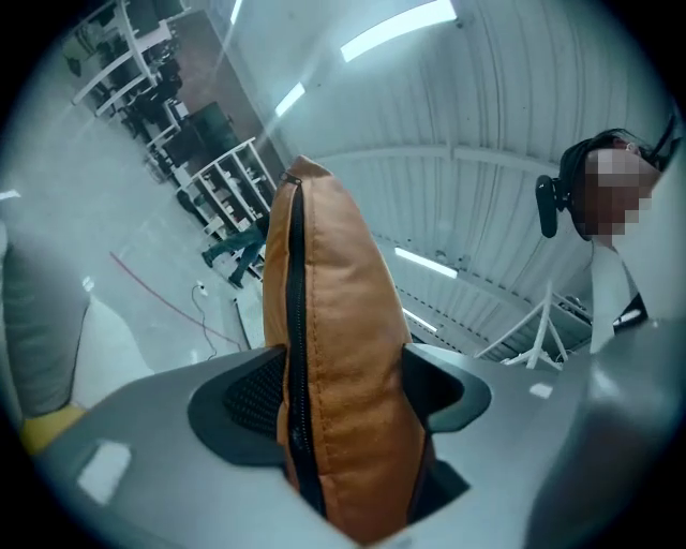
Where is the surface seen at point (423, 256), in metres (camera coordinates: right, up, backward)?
(1.295, 0.228, -2.495)

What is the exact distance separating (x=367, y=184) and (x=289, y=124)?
94.45 inches

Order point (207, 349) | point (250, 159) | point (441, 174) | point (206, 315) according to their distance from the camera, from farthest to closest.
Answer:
1. point (250, 159)
2. point (441, 174)
3. point (206, 315)
4. point (207, 349)

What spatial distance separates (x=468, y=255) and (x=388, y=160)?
189.7 cm

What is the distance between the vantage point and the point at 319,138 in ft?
8.691

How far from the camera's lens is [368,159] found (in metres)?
2.316

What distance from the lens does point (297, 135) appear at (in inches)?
117.40

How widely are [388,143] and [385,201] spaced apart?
103.5 cm

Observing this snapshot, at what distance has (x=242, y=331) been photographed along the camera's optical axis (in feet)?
4.914

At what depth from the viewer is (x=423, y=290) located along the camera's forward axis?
374.6 centimetres

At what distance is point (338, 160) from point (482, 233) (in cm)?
255.9

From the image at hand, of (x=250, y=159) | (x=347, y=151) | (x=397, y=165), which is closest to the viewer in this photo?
(x=397, y=165)

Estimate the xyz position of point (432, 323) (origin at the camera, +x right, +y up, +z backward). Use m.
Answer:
(2.395, -1.443, -4.003)

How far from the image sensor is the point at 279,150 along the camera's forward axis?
3541 mm

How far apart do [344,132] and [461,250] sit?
8.773 ft

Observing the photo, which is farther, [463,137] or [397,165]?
[397,165]

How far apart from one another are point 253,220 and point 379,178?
117.37 inches

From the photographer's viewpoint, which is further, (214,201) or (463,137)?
(214,201)

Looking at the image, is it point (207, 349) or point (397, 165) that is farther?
point (397, 165)

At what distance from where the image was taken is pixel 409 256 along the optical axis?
2.740 metres

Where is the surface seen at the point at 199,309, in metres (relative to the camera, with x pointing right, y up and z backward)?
(-1.241, -0.332, -1.093)

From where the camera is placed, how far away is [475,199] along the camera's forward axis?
1.552 meters

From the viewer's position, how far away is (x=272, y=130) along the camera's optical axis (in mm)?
3144
